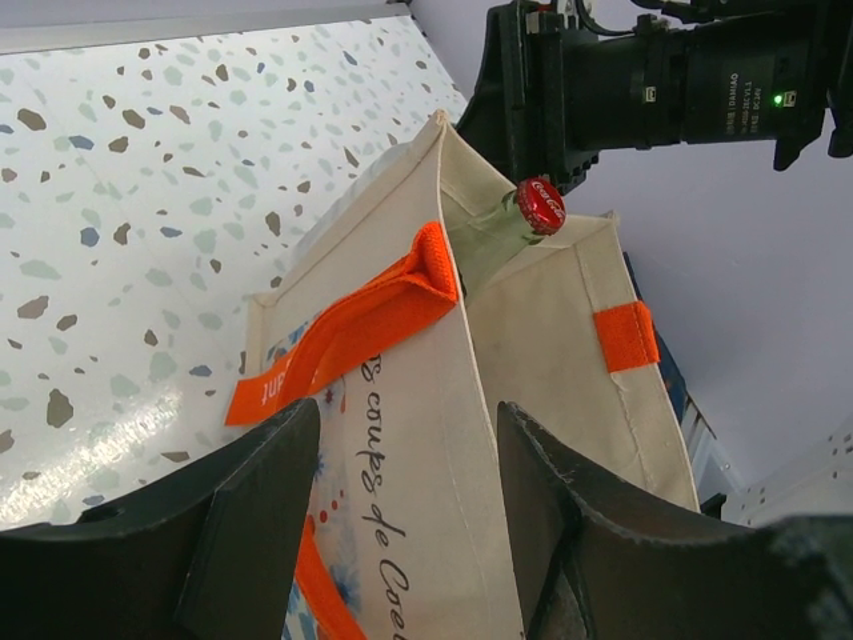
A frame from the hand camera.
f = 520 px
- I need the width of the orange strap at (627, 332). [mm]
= 32
